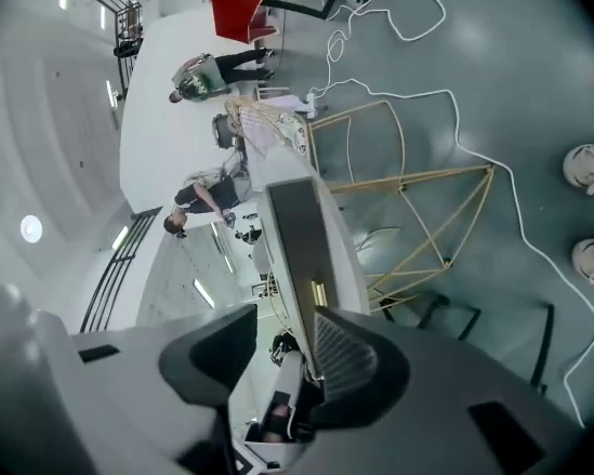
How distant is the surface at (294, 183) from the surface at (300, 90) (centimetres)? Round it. ~180 centimeters
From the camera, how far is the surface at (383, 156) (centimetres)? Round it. ~74 centimeters
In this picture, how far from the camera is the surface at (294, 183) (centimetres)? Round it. ~15 centimeters
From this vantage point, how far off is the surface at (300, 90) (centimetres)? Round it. ~127 centimeters
